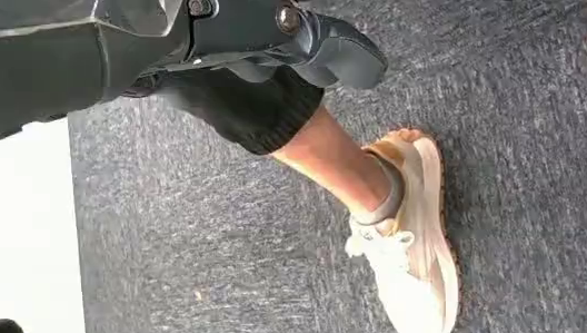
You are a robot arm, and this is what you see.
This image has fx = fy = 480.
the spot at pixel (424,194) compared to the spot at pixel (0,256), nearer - the spot at pixel (424,194)
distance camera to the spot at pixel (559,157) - 494 mm
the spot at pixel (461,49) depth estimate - 565 mm
